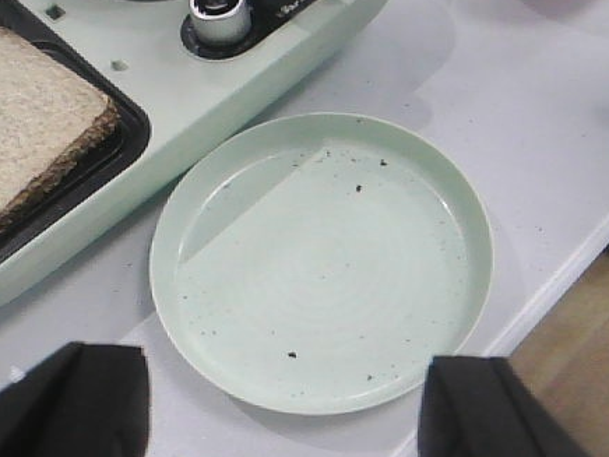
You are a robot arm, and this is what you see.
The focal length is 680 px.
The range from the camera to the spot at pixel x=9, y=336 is 38 cm.
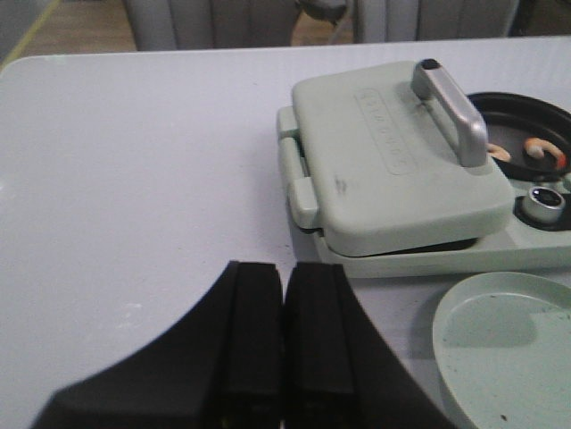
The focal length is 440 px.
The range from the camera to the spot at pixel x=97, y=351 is 37 cm.
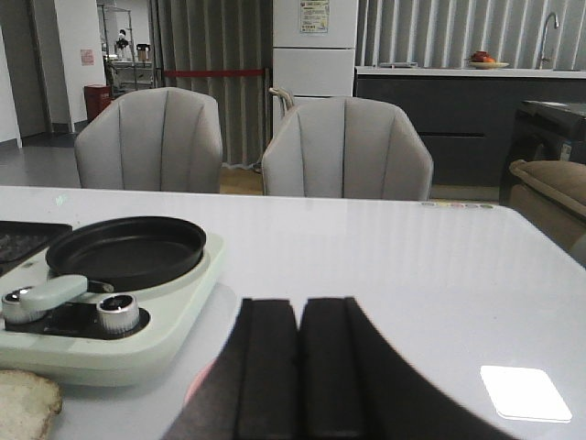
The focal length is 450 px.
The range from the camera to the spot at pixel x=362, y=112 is 132 cm.
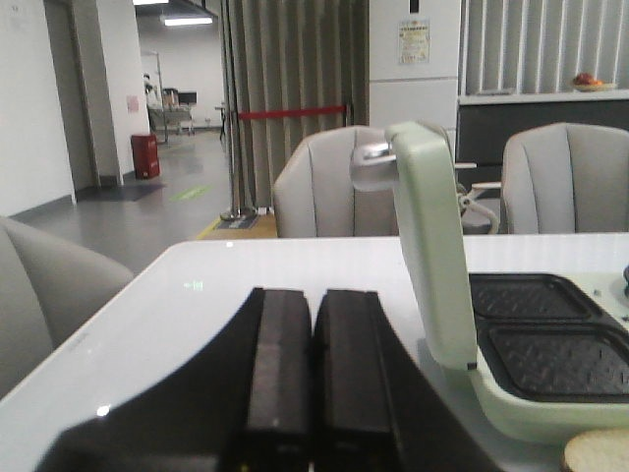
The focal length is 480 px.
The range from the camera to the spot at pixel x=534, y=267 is 76 cm.
